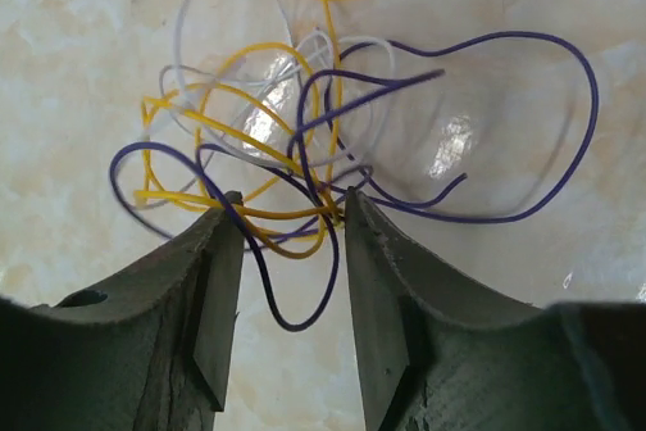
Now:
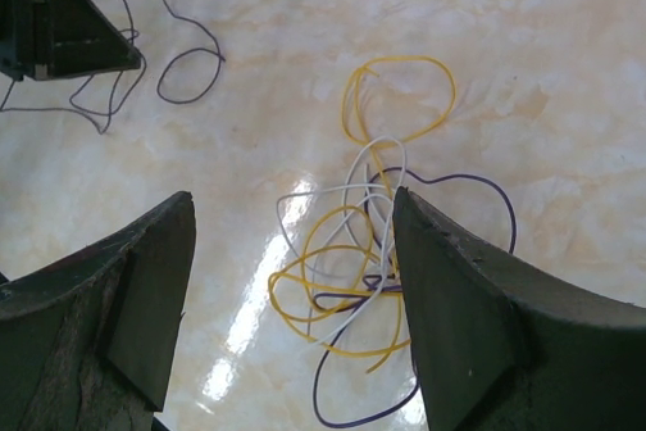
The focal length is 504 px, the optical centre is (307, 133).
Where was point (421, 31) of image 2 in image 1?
out of view
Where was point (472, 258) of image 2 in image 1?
on the gripper
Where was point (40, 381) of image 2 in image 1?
on the gripper
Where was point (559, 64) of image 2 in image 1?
out of view
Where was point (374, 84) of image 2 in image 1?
out of view
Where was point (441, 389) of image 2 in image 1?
on the gripper
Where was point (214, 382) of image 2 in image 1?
hidden
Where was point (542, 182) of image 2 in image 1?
[609, 53]
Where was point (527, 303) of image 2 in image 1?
on the gripper
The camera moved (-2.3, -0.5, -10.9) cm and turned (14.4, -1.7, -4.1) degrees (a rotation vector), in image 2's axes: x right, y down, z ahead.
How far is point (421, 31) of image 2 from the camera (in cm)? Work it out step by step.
Same point in image 1: out of view, so can't triangulate
Depth ≈ 33.0 cm
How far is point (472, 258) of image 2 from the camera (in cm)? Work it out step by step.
Same point in image 1: it moves with the camera, so can't triangulate
Depth ≈ 9.3 cm
